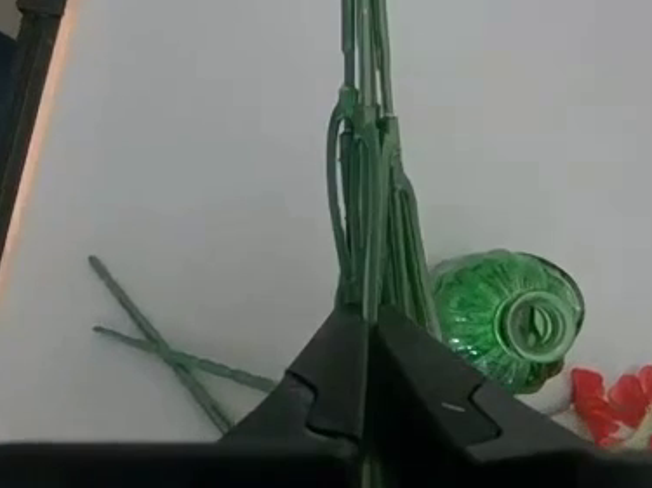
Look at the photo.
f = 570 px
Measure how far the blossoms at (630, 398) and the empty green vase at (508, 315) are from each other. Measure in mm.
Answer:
108 millimetres or so.
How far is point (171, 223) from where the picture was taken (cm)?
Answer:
Its depth is about 27.3 centimetres.
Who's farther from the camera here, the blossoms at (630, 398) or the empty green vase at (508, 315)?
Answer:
The blossoms is further.
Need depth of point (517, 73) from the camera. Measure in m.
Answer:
It's about 0.292 metres away.
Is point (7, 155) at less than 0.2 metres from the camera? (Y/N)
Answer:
N
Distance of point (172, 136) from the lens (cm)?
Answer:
Approximately 27.8 centimetres.
